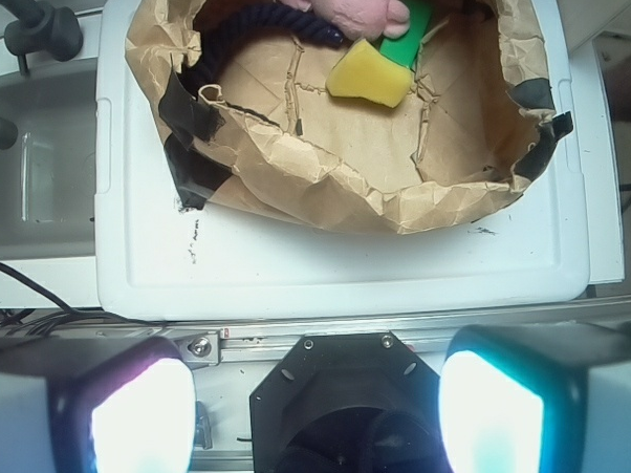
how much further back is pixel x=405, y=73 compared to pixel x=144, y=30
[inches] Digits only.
3.1
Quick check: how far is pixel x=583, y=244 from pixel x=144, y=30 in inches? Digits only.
14.5
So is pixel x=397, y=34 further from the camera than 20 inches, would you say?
No
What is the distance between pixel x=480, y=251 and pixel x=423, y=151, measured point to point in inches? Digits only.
3.8
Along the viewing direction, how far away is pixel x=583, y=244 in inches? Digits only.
11.3
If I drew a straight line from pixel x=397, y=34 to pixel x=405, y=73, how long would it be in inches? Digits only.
1.4
